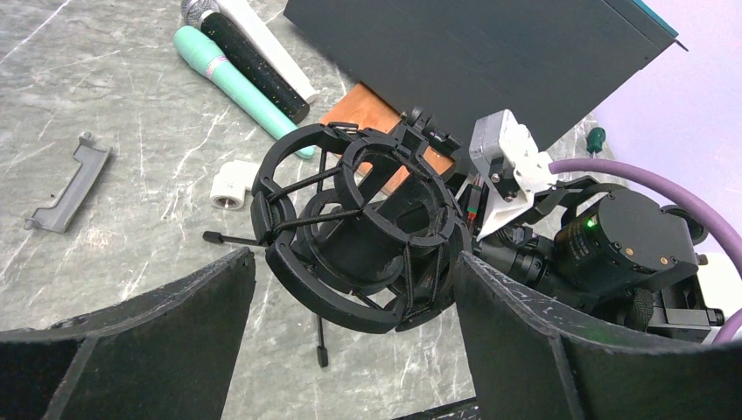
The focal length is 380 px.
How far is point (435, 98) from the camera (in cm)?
56.1
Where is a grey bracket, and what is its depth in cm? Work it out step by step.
Position in the image: (70, 191)
Edge pixels: (43, 230), (95, 148)
Size in pixels = sqrt((95 - 43)**2 + (230 - 148)**2) = 97 px
True size ~ 10.2 cm
Depth = focal length * true size / size in pixels = 380 * 10.2 / 97 = 40.0 cm
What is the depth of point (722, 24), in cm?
69.7
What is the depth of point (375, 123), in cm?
58.5
